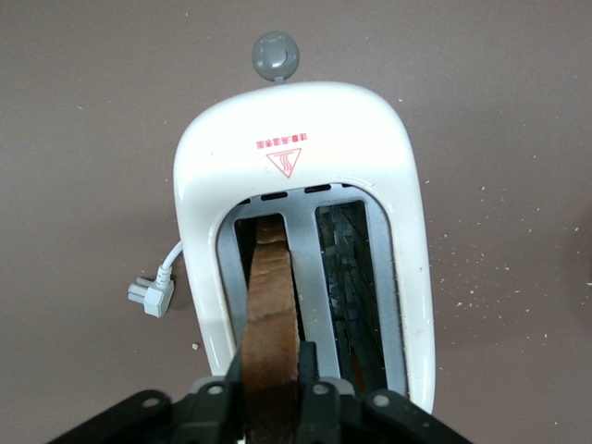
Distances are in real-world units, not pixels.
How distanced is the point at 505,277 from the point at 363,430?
31.4 cm

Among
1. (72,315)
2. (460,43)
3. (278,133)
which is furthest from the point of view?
(72,315)

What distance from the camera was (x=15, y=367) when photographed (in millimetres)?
373

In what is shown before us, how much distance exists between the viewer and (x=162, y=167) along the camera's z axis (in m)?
0.332

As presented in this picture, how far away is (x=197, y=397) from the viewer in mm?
114

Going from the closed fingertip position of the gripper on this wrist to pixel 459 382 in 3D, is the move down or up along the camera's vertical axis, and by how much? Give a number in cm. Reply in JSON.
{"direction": "down", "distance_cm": 10.5}

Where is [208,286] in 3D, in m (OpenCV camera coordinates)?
(-0.047, 0.031, 0.185)

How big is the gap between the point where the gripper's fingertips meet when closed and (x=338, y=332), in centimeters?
5.8

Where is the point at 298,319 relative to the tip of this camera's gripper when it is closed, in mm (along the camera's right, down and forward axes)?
(10, -11, 34)

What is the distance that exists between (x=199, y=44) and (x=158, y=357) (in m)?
0.307

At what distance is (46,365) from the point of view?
37.3 centimetres

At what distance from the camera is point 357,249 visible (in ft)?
0.662

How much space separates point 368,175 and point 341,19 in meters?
0.204

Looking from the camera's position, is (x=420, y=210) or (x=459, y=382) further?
(x=459, y=382)

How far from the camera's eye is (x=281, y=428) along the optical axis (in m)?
0.120

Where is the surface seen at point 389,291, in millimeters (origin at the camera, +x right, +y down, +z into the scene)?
(48, 35, 188)

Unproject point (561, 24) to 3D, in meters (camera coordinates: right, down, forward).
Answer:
(0.228, -0.175, 0.309)

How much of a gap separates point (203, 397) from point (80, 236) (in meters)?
0.297

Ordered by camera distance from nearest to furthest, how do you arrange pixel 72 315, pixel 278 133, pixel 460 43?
pixel 278 133, pixel 460 43, pixel 72 315

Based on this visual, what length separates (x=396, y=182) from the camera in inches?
6.93

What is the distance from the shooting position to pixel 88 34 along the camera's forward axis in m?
0.308

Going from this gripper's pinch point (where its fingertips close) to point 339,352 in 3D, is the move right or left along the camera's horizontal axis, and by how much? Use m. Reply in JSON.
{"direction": "right", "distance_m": 0.034}

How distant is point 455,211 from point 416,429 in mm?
283

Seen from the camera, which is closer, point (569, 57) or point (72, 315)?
point (569, 57)

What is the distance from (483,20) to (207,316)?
1.082ft

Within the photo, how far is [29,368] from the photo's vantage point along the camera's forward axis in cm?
37.3

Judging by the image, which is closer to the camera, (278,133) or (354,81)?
(278,133)
